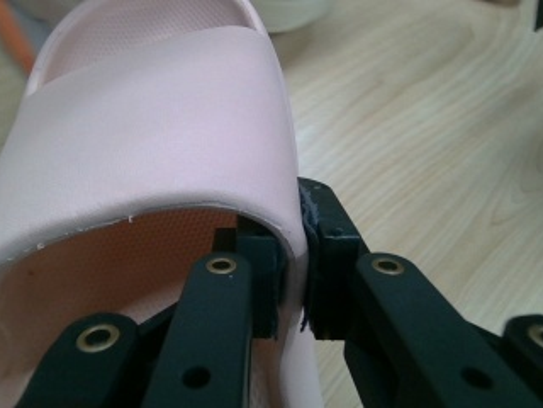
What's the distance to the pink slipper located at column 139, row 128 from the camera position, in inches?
3.2
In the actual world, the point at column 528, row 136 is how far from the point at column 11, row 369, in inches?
14.4
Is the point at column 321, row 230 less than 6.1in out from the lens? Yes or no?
Yes
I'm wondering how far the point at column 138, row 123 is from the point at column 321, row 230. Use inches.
1.9
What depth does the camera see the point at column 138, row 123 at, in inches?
3.2
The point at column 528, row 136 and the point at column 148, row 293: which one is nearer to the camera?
point at column 148, row 293
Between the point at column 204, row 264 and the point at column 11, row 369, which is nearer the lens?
point at column 204, row 264
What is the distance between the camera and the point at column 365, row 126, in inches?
10.5
